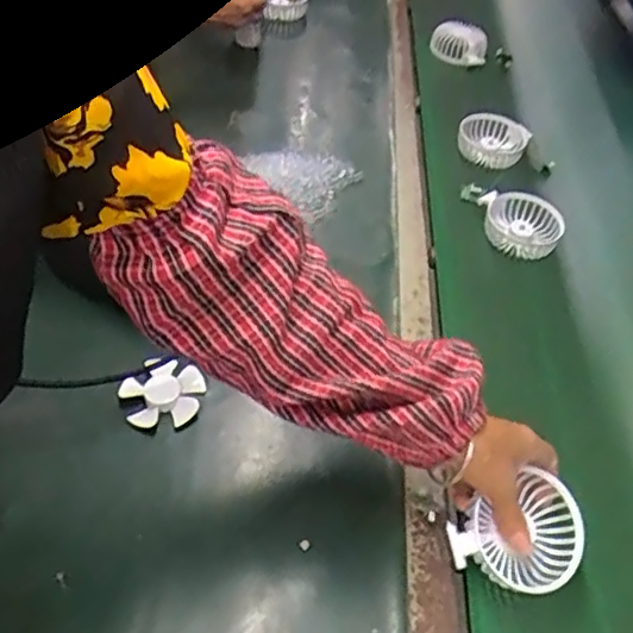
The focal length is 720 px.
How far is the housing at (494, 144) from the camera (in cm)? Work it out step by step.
Edges: (456, 136), (532, 136)
Real span ≈ 10.4 cm
Span in the image = 532 - 456 = 76 px
Depth = focal length × real span / span in the image = 720 × 10.4 / 76 = 98.5 cm
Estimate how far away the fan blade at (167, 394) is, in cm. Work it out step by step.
Edges: (117, 391), (206, 390)
Real span ≈ 8.0 cm
Span in the image = √((206 - 117)² + (391 - 390)²) = 89 px
Depth = focal length × real span / span in the image = 720 × 8.0 / 89 = 64.7 cm
